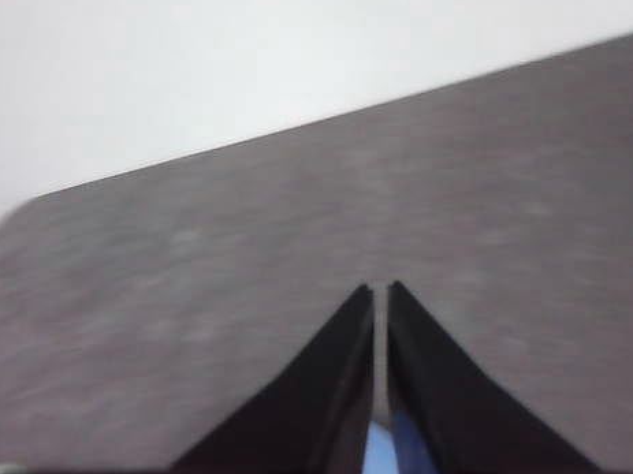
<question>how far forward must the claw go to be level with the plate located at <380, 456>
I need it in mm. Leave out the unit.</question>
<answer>186</answer>
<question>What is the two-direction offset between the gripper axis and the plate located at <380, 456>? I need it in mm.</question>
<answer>right 2 / down 240</answer>
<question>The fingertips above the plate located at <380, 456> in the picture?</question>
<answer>yes</answer>
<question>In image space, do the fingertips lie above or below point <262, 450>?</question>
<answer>above</answer>
